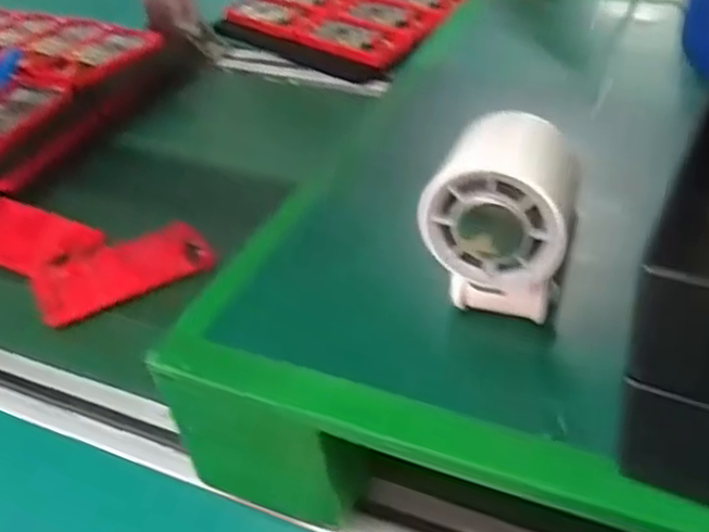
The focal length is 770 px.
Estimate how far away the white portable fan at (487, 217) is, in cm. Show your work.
Edge pixels: (502, 110), (502, 315)
Actual size ≈ 9.6 cm
Apparent size = 315 - 110 = 205 px
Depth = focal length × actual size / apparent size = 770 × 9.6 / 205 = 36.1 cm
